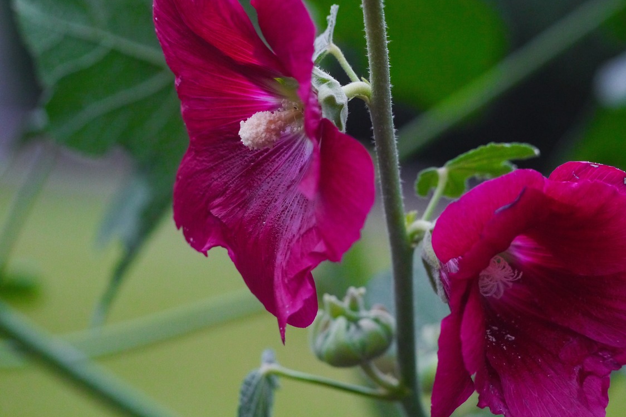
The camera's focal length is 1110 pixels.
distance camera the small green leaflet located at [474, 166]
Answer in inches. Roughly 11.5 inches from the viewpoint.
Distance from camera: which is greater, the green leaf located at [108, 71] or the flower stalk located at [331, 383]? It's the green leaf.
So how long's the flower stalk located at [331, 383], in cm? Best guess, 3.8 centimetres.
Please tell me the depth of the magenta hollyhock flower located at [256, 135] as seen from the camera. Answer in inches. Looks like 10.7 inches.
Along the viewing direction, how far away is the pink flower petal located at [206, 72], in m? It's about 0.273 metres away.
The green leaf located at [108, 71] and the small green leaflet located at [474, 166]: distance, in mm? approx 201 millimetres
